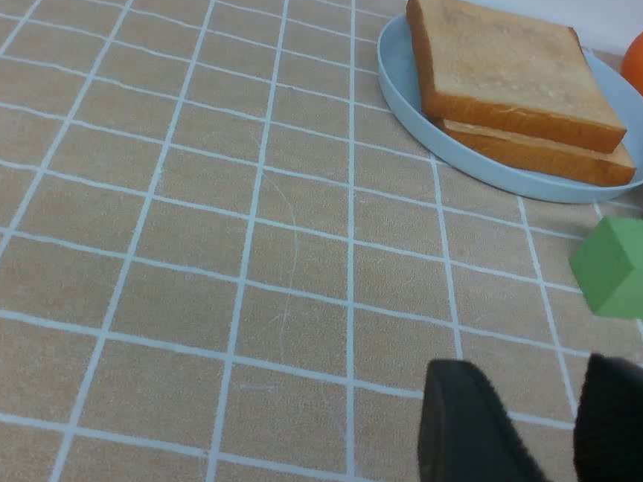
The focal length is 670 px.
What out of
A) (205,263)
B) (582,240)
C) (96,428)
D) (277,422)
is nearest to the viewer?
(96,428)

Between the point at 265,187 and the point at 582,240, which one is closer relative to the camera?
the point at 265,187

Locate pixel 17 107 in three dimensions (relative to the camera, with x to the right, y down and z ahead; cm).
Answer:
(-14.9, -6.6, 32.0)

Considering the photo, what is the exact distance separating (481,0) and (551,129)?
8.12 inches

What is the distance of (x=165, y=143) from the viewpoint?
1.091ft

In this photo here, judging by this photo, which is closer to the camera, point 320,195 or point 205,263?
point 205,263

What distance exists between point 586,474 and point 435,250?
0.726 feet

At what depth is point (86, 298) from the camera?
0.844ft

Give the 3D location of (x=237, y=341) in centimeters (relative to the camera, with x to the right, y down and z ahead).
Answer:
(-3.3, 4.0, 26.4)

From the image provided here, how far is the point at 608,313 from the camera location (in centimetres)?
33.3

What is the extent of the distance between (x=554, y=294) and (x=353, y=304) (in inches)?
4.19

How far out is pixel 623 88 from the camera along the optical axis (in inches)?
18.42

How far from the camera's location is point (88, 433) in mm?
222

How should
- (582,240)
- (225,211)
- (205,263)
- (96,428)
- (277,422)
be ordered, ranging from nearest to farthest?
1. (96,428)
2. (277,422)
3. (205,263)
4. (225,211)
5. (582,240)

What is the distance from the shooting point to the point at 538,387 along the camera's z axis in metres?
0.293

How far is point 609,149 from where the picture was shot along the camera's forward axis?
0.398 m

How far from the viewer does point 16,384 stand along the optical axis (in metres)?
0.225

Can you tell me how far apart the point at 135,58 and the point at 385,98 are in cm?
15.1

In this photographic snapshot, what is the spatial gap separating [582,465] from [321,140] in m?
0.273

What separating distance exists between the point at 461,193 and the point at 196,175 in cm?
14.5

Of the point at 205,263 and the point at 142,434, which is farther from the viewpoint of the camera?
the point at 205,263

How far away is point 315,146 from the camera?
0.365 m

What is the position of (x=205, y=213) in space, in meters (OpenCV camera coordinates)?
(-0.054, -0.013, 0.306)
